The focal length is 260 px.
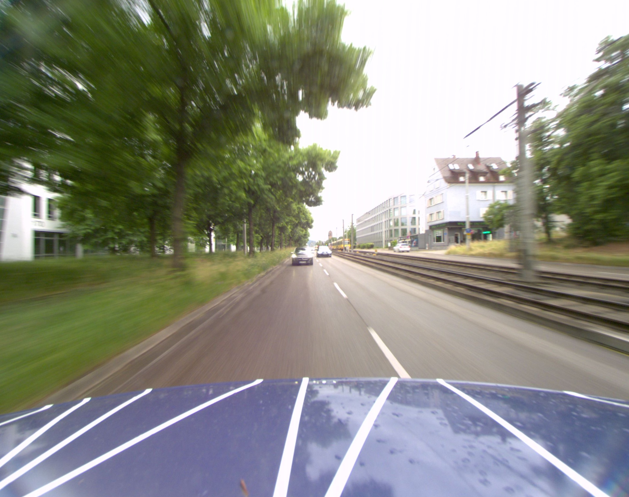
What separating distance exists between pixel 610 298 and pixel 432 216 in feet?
159

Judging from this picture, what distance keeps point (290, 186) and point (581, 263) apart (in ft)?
67.6

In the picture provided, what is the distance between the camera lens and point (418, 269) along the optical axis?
51.7 feet

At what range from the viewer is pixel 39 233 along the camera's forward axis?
27652mm

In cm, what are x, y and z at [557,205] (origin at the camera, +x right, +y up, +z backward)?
(1963, 348, -2185)

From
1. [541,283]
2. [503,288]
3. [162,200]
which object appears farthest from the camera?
[162,200]

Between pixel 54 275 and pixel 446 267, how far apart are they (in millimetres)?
19930

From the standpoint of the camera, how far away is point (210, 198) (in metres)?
16.3

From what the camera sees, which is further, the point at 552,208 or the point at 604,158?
the point at 552,208

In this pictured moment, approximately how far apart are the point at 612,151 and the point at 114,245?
4097cm

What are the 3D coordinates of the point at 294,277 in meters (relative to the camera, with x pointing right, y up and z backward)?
(-1.06, -1.49, -13.73)

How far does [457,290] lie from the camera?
9.03 meters

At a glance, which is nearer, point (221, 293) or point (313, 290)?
point (221, 293)

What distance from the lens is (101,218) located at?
736 inches

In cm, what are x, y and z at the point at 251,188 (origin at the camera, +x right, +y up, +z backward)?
(-371, 349, -1511)

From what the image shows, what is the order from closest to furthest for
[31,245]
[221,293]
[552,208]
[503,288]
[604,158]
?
[221,293]
[503,288]
[604,158]
[552,208]
[31,245]

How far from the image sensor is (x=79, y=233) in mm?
23688

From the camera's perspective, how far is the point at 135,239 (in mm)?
26691

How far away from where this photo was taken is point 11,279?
316 inches

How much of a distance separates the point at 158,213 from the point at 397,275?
1555 centimetres

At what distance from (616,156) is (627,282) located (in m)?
14.3

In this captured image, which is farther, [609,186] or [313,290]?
[609,186]

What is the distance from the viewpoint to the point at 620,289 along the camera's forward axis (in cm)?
924
